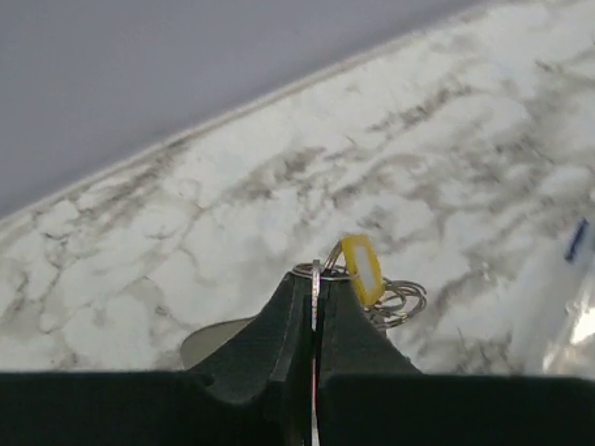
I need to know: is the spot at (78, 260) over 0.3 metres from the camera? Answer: Yes.
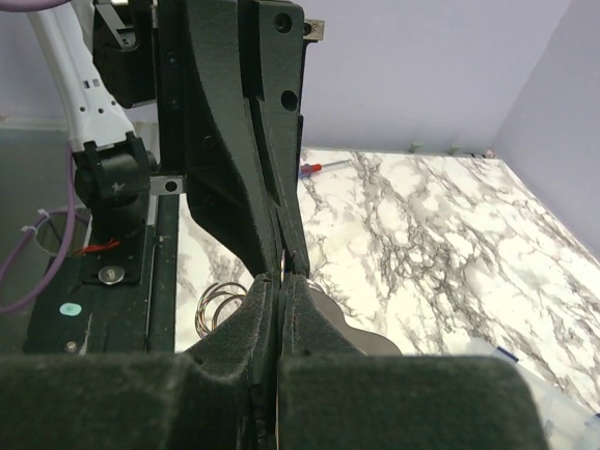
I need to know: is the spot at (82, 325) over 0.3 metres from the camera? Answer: Yes.
